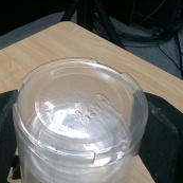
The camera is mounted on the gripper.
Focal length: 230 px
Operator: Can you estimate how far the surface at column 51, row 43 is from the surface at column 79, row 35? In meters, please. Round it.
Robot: about 0.07 meters
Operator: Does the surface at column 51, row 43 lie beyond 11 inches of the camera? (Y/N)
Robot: Y
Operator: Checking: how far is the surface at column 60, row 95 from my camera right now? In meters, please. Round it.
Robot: about 0.09 meters
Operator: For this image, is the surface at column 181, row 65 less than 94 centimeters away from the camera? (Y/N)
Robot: N
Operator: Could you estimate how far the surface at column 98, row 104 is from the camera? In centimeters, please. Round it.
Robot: about 9 centimeters
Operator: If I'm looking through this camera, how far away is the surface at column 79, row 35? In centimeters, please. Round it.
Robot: about 50 centimeters
